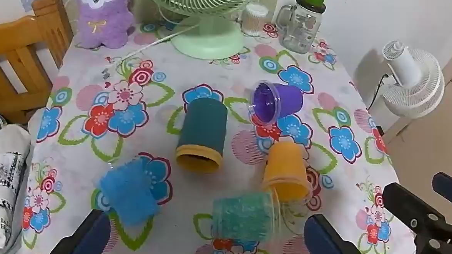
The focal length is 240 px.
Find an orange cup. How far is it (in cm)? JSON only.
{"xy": [286, 171], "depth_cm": 30.0}
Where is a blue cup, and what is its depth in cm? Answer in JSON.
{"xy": [130, 196], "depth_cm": 28.1}
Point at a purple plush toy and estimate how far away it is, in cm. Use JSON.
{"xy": [105, 2], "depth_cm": 40.5}
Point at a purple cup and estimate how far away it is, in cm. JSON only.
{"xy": [276, 103], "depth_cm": 35.9}
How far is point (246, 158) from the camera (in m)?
0.379
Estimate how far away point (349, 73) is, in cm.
81.5
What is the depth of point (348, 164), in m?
0.385
